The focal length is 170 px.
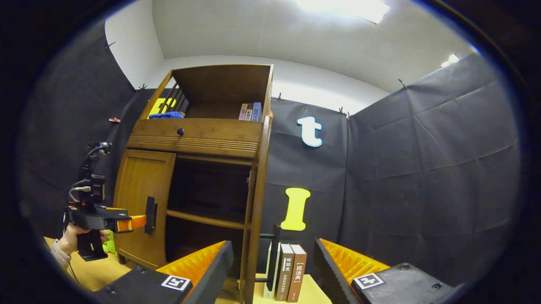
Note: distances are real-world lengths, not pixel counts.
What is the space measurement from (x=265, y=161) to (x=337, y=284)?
182mm

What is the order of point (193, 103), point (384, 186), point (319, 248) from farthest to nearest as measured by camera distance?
point (193, 103) > point (384, 186) > point (319, 248)

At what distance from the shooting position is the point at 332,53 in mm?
1876

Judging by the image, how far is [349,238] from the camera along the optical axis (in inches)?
33.50

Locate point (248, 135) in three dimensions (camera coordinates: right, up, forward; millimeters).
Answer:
(-72, 62, 549)

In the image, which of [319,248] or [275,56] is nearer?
[319,248]

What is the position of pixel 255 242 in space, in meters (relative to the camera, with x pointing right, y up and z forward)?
(-0.019, -0.125, 0.179)

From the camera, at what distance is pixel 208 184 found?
0.815 meters

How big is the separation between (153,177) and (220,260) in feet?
1.737

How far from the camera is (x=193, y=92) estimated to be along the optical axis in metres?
0.985

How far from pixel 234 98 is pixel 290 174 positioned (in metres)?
0.679

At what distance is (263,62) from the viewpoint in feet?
6.891

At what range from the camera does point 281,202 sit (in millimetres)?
1024

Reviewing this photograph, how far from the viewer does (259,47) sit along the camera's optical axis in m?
2.001

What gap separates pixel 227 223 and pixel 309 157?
0.820 m

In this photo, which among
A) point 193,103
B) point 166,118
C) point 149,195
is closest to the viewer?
point 149,195

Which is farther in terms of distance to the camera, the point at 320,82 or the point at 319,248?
the point at 320,82

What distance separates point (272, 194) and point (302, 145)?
439 millimetres

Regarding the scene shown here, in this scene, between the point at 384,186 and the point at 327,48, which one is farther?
the point at 327,48

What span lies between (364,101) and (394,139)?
4.972 feet

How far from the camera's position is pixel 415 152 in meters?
0.628

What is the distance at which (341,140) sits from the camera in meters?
1.240

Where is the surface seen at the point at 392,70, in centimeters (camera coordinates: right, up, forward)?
(183.7, 148.2, 177.2)
